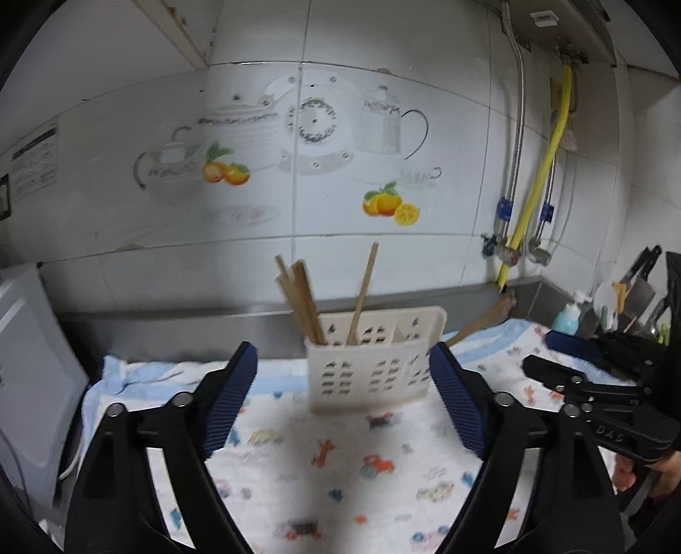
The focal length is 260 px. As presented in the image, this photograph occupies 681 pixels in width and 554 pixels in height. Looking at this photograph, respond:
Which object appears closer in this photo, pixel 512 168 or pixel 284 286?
pixel 284 286

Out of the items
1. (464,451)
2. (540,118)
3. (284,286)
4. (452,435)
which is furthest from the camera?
(540,118)

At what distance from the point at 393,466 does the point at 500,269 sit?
467 mm

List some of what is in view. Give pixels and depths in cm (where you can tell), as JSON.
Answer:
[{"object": "teal soap bottle", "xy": [568, 318]}, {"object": "white cloth", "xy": [340, 460], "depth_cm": 28.2}, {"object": "teapot-and-orange decal", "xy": [390, 204], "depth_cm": 38.7}, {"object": "yellow hose", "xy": [541, 179], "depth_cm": 37.5}, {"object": "cream plastic utensil holder", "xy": [375, 362], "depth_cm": 30.7}, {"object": "tiled wall", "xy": [383, 64], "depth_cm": 28.2}]

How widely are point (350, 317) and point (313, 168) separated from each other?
20.7 centimetres

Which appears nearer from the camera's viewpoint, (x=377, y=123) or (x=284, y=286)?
(x=284, y=286)

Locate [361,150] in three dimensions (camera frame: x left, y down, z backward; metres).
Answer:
(-0.025, -0.175, -0.338)

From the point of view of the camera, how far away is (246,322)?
37.5cm

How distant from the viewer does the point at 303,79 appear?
27.1 cm

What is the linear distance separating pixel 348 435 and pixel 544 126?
721 mm

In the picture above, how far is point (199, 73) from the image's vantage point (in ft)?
0.736

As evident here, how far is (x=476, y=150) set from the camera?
0.380 metres

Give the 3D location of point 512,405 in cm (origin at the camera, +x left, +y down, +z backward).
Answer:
(-5.8, 4.5, -6.8)

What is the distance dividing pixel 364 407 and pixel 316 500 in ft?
0.525

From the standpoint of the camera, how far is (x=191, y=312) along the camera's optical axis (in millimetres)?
361

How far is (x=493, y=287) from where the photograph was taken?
0.517 metres

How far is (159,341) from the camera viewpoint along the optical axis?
345mm

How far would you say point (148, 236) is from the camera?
0.302m
